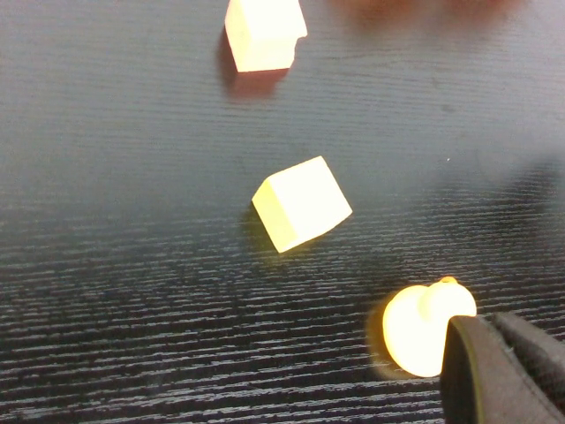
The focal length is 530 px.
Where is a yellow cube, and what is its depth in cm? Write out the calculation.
Pixel: (298, 202)
Opposite edges: (262, 221), (336, 184)
Apparent size = √((336 − 262)² + (221 − 184)²) = 83 px
True size ≈ 4.9 cm
Depth = focal length × true size ÷ apparent size = 530 × 4.9 ÷ 83 = 31.3 cm
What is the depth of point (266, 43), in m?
0.323
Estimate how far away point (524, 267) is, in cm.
36.0
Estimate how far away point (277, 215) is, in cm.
29.4
